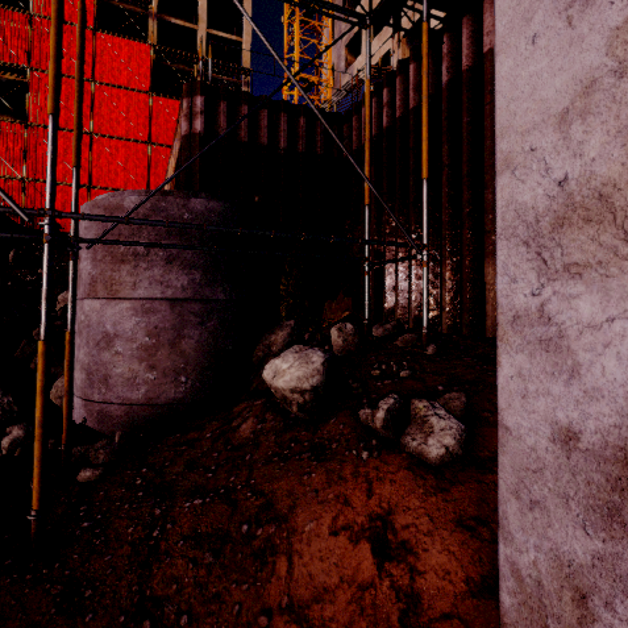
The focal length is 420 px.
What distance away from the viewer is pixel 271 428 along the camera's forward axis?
4612 millimetres

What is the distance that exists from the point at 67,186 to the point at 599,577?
36903mm

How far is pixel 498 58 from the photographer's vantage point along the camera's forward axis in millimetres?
1448

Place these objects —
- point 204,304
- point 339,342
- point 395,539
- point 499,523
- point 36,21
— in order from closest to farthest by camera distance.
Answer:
point 499,523, point 395,539, point 339,342, point 204,304, point 36,21

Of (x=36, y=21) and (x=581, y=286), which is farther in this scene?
(x=36, y=21)

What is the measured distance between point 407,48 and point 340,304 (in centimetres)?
2292

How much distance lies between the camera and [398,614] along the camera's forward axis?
2.57m

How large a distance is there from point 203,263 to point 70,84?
33910mm

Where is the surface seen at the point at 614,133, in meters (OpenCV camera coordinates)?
(0.81, -0.49, 1.08)

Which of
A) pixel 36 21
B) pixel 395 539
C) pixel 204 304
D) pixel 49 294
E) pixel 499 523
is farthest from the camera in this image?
pixel 36 21

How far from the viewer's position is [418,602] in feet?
8.43

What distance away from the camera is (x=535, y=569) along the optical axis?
134 centimetres

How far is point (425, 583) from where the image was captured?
2620 millimetres

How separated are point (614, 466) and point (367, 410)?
9.44ft

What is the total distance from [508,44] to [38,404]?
416 centimetres

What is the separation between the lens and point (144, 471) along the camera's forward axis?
15.3ft

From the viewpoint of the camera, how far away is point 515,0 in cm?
137

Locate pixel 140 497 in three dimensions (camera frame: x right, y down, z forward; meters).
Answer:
(-1.63, 1.72, 4.18)

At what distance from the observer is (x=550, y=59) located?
125 centimetres

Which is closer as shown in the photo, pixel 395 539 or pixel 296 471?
pixel 395 539

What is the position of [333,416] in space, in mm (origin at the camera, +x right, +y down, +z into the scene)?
(206, 1004, 4224)

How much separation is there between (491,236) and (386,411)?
3.88m

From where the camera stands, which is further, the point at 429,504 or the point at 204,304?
the point at 204,304
